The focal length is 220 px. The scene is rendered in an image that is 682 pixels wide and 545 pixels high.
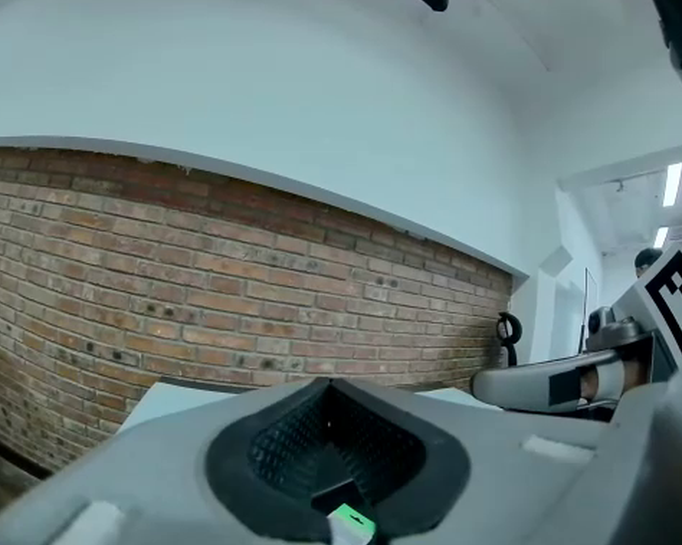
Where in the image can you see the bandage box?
[351, 527]

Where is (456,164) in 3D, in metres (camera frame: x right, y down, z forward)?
(0.551, -0.506, 0.909)

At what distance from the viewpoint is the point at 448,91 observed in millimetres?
959

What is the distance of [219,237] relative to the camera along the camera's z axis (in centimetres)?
61.8

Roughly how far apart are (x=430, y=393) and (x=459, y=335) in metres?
0.38

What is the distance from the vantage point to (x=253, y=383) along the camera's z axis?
0.64 metres

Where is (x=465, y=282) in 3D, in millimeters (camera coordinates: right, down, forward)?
(663, 53, 1082)

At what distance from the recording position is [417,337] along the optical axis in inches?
36.48

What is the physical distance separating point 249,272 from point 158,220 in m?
0.34

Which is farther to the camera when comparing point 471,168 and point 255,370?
point 471,168

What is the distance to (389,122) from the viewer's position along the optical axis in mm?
749

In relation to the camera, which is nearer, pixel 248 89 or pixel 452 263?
pixel 248 89

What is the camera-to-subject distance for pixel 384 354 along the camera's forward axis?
85.0 centimetres

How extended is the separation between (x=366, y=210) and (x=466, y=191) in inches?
22.27

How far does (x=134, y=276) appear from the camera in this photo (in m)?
0.50

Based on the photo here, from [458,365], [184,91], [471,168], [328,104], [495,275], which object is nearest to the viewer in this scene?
[184,91]

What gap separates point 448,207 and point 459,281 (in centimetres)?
40.9

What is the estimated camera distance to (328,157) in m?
0.64
